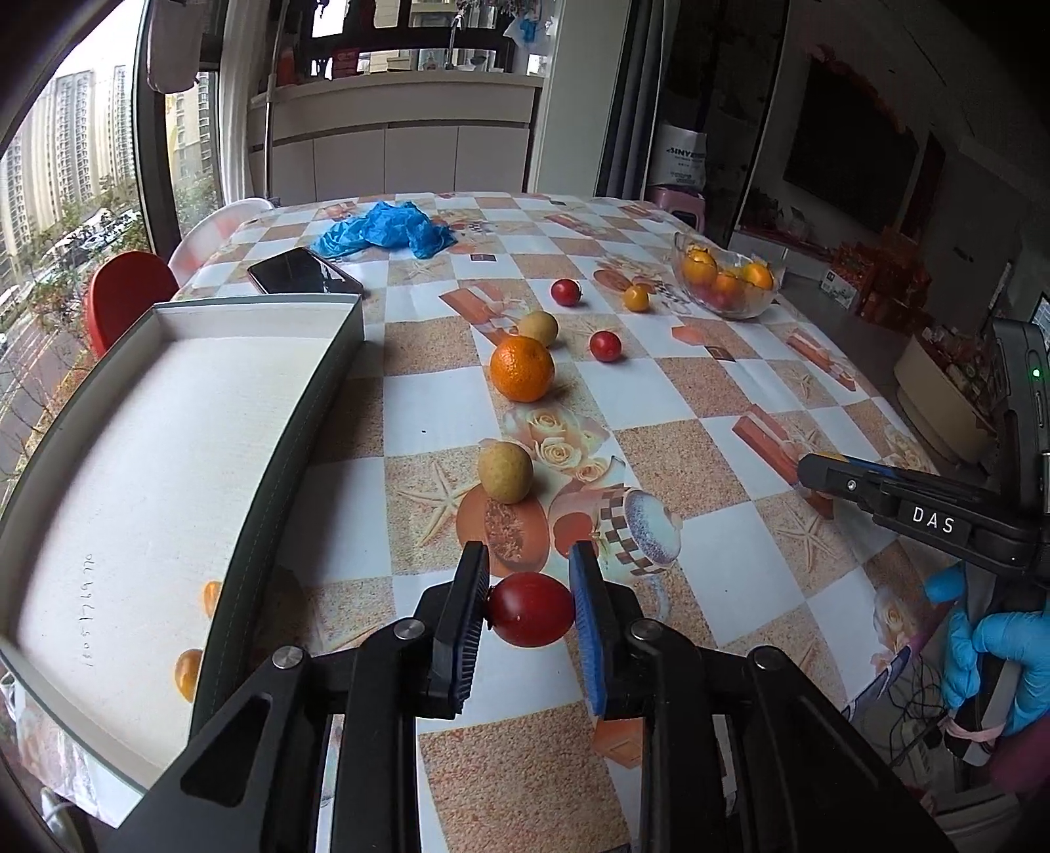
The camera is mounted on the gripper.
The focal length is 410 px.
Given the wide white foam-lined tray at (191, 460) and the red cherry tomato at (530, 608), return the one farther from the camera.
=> wide white foam-lined tray
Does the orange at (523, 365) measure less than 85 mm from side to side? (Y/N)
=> Y
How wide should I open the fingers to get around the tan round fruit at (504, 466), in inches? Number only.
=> 1
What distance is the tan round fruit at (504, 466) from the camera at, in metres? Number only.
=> 0.18
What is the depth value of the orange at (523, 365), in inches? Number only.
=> 9
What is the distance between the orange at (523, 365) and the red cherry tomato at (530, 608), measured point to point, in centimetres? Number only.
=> 14
